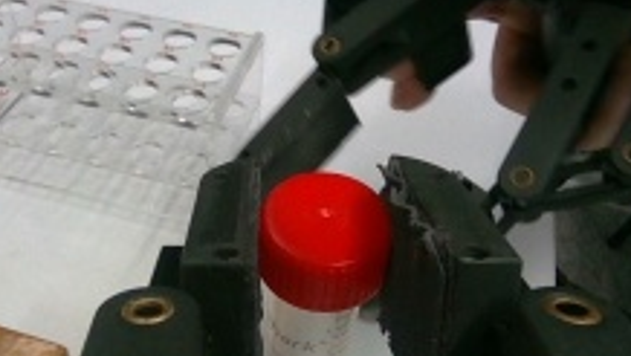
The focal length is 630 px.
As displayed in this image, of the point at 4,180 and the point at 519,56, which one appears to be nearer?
the point at 519,56

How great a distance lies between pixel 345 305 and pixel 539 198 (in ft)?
0.224

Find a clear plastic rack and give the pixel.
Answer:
(91, 85)

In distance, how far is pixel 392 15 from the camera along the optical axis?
16.7cm

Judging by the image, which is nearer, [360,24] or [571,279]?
[360,24]

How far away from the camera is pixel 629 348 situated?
0.214 feet

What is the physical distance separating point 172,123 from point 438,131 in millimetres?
185

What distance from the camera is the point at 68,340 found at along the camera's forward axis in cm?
26.2

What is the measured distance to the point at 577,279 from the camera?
1183mm

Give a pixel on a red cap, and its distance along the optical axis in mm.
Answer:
[322, 238], 87 mm

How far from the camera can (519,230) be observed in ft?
1.128

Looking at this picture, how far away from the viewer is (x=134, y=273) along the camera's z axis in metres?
0.292

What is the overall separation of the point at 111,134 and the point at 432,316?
0.978 feet

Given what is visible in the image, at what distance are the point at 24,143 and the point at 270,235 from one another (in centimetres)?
29.6

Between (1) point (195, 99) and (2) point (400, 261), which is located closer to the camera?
(2) point (400, 261)

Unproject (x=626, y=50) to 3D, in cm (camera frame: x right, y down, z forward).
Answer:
(7.3, -3.0, 15.4)

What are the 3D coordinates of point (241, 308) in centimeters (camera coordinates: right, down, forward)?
(-0.9, 1.5, 7.2)

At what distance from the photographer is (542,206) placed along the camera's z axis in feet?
0.469

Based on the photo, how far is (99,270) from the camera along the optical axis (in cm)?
29.1
